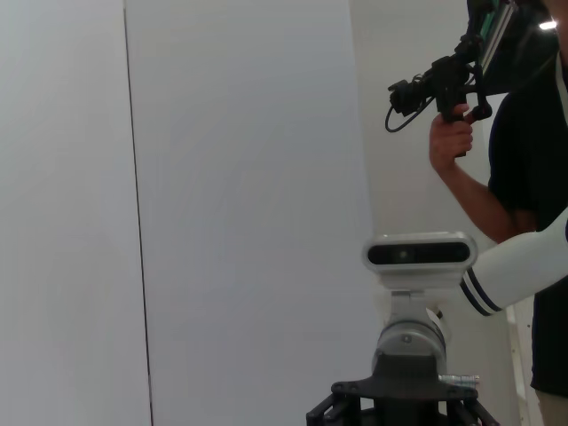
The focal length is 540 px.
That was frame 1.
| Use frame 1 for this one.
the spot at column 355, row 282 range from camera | 85.5 centimetres |
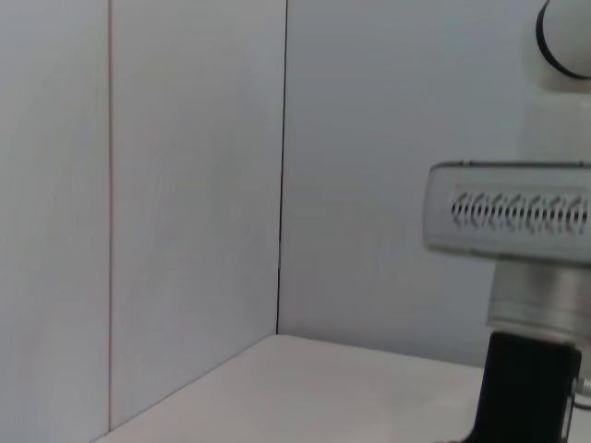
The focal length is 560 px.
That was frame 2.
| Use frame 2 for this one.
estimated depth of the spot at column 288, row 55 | 83.8 centimetres |
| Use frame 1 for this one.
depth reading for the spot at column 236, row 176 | 88.5 centimetres |
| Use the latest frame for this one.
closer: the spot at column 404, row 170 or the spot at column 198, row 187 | The spot at column 198, row 187 |
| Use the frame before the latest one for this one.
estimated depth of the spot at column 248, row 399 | 85.1 centimetres |
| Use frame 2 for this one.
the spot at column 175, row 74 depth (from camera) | 59.5 centimetres |
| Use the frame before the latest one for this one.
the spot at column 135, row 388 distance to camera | 82.2 centimetres |
